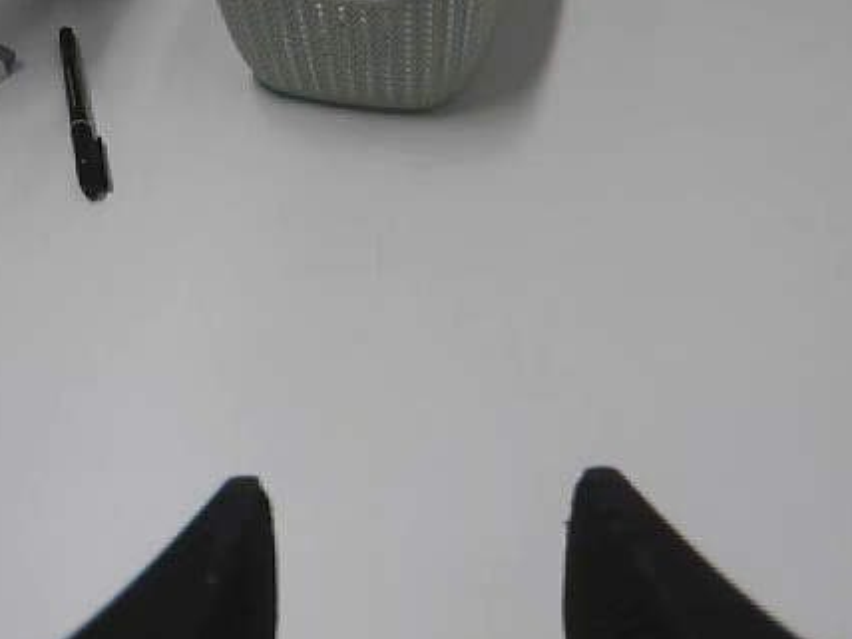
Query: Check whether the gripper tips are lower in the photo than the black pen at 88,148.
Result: Yes.
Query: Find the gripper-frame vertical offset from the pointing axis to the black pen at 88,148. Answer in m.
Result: Move 0.042 m down.
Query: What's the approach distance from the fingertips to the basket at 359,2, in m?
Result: Around 0.377 m to go.
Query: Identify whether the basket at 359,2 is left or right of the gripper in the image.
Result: Hmm, left.
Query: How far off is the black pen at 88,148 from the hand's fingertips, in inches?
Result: Around 16.7 in, I'd say.
